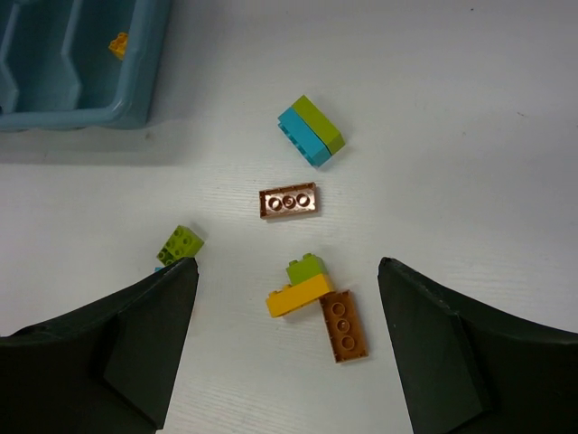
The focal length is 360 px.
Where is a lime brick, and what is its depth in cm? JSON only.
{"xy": [305, 108], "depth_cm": 37.6}
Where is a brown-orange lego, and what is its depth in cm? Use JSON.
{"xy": [340, 314], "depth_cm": 34.5}
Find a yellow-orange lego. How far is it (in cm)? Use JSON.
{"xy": [285, 300], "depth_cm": 34.2}
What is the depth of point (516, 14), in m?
0.358
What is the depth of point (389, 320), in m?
0.131
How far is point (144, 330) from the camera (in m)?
0.099
